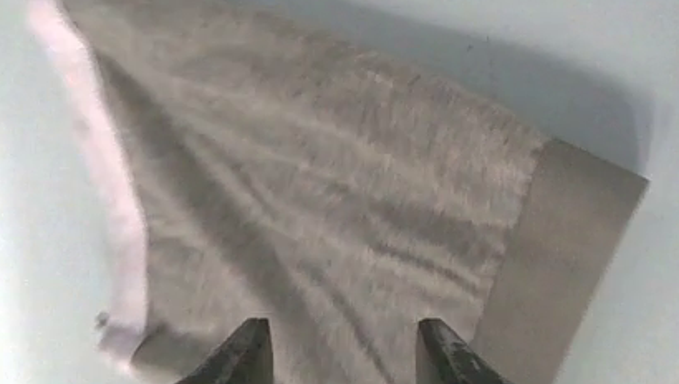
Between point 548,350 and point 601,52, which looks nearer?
point 601,52

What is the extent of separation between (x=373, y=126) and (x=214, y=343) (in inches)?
4.77

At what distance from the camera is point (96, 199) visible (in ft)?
1.11

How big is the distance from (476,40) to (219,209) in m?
0.13

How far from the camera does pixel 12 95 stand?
0.35 meters

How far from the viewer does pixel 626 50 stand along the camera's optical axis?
0.22 metres

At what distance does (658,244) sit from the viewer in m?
0.22

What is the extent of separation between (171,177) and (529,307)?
0.16m

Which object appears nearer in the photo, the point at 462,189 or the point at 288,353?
the point at 462,189

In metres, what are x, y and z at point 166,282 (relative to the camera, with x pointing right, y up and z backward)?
(-0.078, -0.041, -0.320)

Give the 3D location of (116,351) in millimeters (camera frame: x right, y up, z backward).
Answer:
(-104, -75, -328)

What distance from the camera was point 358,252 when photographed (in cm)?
27.5

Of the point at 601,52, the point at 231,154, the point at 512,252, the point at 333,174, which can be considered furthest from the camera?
the point at 231,154

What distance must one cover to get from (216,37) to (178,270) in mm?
106

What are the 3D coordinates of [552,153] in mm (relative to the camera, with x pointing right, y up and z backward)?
(65, 12, -218)

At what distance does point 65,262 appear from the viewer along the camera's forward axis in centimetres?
35.9

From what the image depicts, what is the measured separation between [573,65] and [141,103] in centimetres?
17.0

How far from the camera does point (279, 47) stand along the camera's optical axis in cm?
26.9

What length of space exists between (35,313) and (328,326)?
185 mm

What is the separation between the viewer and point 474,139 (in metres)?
0.24

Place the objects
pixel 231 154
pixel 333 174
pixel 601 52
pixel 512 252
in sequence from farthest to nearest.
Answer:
pixel 231 154
pixel 333 174
pixel 512 252
pixel 601 52

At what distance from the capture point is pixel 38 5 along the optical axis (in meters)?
0.28
